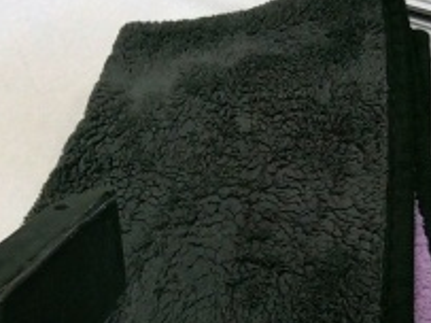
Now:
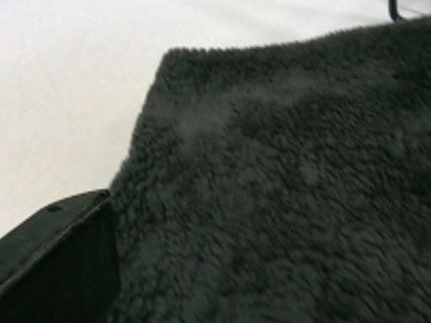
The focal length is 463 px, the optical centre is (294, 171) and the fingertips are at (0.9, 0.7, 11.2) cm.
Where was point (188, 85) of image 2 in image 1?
[142, 54]
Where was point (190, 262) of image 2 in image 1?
[131, 203]
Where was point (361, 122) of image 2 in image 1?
[294, 76]
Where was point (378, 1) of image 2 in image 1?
out of view
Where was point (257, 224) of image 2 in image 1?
[193, 168]
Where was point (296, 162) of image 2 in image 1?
[232, 114]
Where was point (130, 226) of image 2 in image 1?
[80, 176]
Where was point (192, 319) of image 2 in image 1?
[128, 251]
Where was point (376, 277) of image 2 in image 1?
[294, 206]
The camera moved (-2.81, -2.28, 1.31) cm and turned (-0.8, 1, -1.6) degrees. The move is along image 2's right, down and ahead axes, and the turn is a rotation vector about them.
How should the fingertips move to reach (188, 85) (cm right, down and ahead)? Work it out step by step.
Same point in image 1: (142, 54)
Lens distortion: small
Corrected for the turn = (142, 54) rotated by (0.8, -1, 1.6) degrees = (136, 42)
Shift in x = 136 - 188 = -52 px
Pixels from centre = 136 - 294 = -158 px
Depth = (focal length * move right - pixels from centre * move ahead) / shift = (463 * (-2.81) - (-158) * 1.31) / (-52) = (-1301.03 - (-206.98)) / (-52) = -1094.05 / (-52) = 21.0 cm
Right of the camera = (x - centre x) * depth / focal length = (188 - 294) * 21.0 / 463 = -4.8 cm
Down from the camera = (y - centre y) * depth / focal length = (85 - 171) * 21.0 / 463 = -3.9 cm
Offset = (right, down, depth) - fingertips = (-4.8, -3.9, 21.0) - (0.9, 0.7, 11.2) = (-5.7, -4.6, 9.8) cm
If I closed now, would that point be between the fingertips? no
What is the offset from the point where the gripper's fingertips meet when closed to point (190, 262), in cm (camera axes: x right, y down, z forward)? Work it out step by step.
Same point in image 1: (131, 203)
Lens distortion: small
Corrected for the turn = (131, 203) rotated by (0.8, -1, 1.6) degrees = (121, 192)
Shift in y = 192 - 262 = -70 px
Pixels from centre = 192 - 171 = 21 px
Depth = (focal length * move down - pixels from centre * move ahead) / shift = (463 * (-2.28) - 21 * 1.31) / (-70) = (-1055.64 - 27.51) / (-70) = -1083.15 / (-70) = 15.5 cm
Right of the camera = (x - centre x) * depth / focal length = (190 - 294) * 15.5 / 463 = -3.5 cm
Down from the camera = (y - centre y) * depth / focal length = (262 - 171) * 15.5 / 463 = 3.0 cm
Offset = (right, down, depth) - fingertips = (-3.5, 3.0, 15.5) - (0.9, 0.7, 11.2) = (-4.4, 2.3, 4.3) cm
If I closed now, would that point be between the fingertips? no
